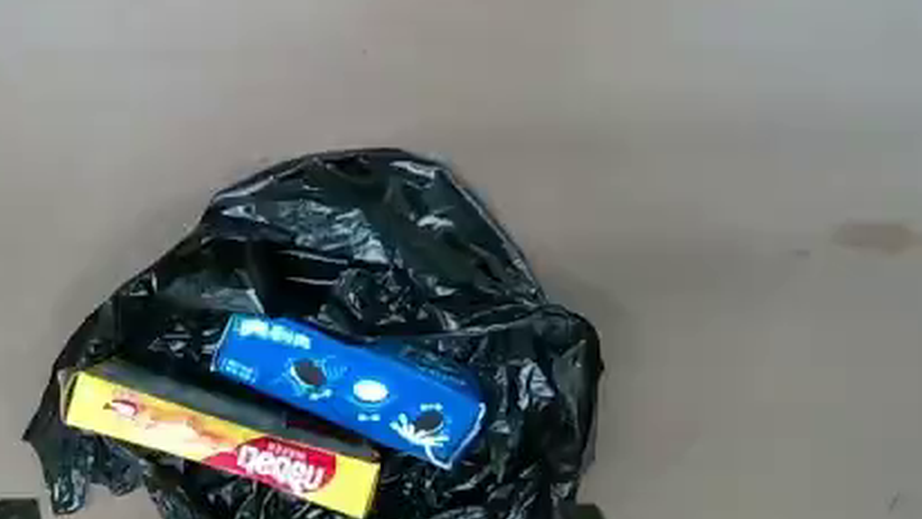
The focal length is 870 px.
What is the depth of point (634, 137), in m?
0.591
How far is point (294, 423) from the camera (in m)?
0.570
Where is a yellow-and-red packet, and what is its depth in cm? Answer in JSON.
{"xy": [117, 401], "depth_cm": 54.1}
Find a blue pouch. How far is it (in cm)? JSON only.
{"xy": [401, 397], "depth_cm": 57.0}
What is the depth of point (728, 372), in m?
0.625
